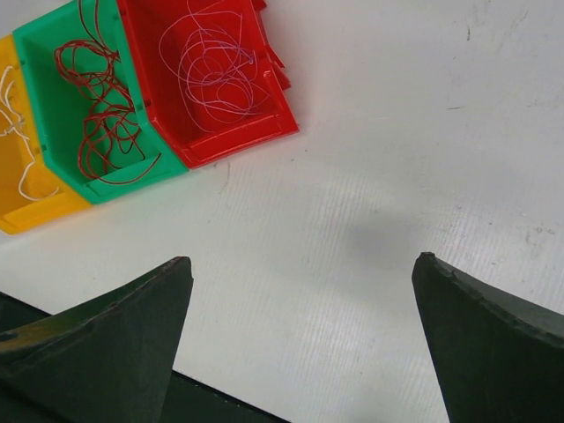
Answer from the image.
Judging by eye, the spot at (158, 101) is 352 mm from the camera.
The vector from the spot at (163, 51) to the spot at (92, 290) has a length of 286 mm.
The direct distance between the spot at (158, 101) and the spot at (488, 390) works out to 341 mm.
From the lens, the spot at (488, 390) is about 85 mm away.
The direct distance between the spot at (337, 270) and the spot at (183, 66) works out to 264 mm.
